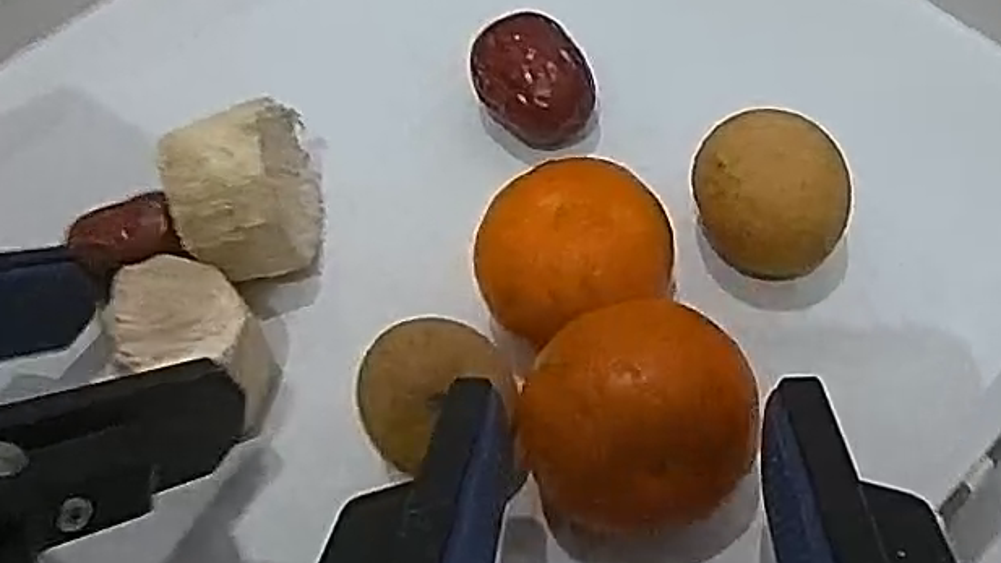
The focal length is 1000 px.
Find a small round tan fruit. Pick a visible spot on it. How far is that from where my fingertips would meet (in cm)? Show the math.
Where the fingertips would meet: pixel (626, 435), depth ≈ 12.9 cm
Small round tan fruit: pixel (766, 174), depth ≈ 15.6 cm
Forward = object depth - fingertip depth = 15.6 - 12.9 = 2.7 cm
Right of the fingertips ≈ 2.2 cm
Down from the fingertips ≈ -3.4 cm
Total distance = √(forward² + right² + down²) = √(2.7² + 2.2² + (-3.4)²) = 4.9 cm
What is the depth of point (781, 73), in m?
0.203
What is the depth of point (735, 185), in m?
0.157
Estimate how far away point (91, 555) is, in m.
0.139
